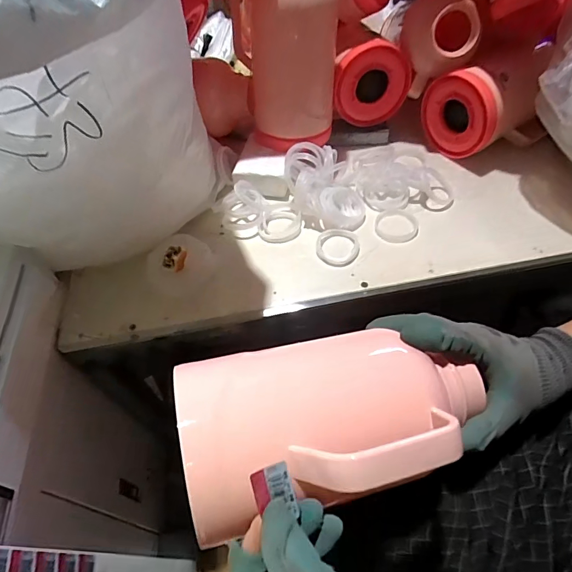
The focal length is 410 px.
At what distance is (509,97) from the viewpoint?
681 millimetres

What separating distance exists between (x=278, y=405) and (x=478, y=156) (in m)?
0.621

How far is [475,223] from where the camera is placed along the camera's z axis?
2.121 feet

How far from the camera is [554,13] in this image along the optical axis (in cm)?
70.6

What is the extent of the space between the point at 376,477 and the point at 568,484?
0.787ft

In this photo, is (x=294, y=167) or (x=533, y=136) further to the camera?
(x=533, y=136)

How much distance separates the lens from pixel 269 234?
63.9 cm

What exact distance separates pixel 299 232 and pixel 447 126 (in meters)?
0.346

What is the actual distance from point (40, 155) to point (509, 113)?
694 millimetres

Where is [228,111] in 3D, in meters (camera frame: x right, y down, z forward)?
(-0.104, -0.313, 0.740)

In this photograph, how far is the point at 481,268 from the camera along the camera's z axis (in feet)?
1.905

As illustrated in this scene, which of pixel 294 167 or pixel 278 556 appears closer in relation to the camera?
pixel 278 556

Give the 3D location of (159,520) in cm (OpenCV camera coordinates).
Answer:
(-23.5, 43.7, 76.8)

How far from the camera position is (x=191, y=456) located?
0.963ft

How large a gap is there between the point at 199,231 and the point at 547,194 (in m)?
0.571

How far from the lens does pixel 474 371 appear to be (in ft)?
1.170

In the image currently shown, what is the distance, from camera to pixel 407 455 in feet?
0.848

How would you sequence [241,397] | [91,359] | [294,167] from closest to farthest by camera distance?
1. [241,397]
2. [91,359]
3. [294,167]

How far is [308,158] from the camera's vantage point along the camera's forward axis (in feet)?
2.134

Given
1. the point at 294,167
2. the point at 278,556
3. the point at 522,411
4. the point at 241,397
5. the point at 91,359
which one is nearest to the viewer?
the point at 278,556

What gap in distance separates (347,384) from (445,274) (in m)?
0.312

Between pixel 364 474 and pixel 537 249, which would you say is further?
pixel 537 249

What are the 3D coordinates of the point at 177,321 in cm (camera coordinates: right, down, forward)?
(-14.7, 4.8, 55.9)
